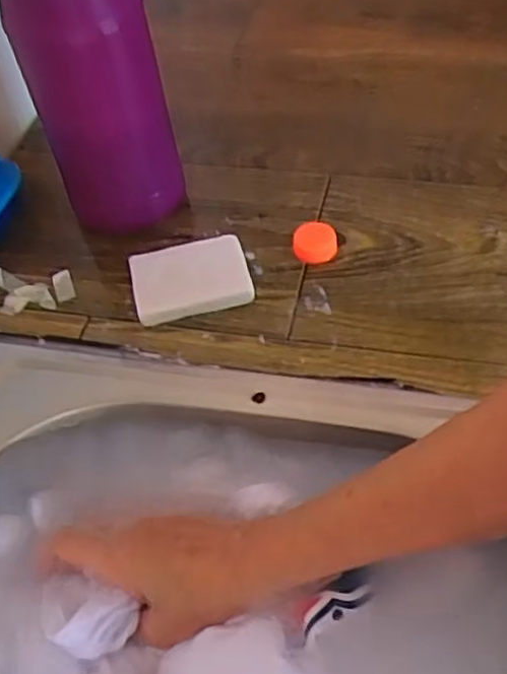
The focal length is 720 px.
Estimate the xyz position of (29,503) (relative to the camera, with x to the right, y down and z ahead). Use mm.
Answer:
(-136, 102, 440)

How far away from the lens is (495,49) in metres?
0.687

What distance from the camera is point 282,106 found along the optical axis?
0.657 meters

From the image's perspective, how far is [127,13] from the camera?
46.7 cm

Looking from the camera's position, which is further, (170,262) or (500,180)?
(500,180)

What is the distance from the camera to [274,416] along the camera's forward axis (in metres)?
0.446

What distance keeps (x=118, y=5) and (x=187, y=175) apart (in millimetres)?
157

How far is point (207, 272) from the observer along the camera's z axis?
1.653 ft

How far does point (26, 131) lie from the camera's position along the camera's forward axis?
0.650 meters

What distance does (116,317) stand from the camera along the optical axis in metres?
0.507

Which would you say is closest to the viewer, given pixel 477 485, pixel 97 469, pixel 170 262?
pixel 477 485

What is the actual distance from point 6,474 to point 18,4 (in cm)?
27.3

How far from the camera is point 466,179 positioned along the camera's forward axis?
1.871ft

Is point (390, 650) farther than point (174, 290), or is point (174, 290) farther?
point (174, 290)

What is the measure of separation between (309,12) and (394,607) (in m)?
0.609

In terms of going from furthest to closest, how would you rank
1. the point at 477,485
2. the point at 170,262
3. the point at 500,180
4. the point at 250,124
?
1. the point at 250,124
2. the point at 500,180
3. the point at 170,262
4. the point at 477,485

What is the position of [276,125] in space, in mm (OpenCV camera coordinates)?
(21, -180, 637)

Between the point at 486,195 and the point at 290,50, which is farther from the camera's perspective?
the point at 290,50

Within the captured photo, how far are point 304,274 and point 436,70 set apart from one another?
0.286 m

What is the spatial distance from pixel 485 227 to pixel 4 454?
0.366 metres

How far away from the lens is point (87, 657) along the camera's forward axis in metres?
0.385

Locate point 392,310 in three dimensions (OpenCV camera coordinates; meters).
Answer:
(0.094, -0.018, 0.486)

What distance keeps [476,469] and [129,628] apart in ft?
0.708
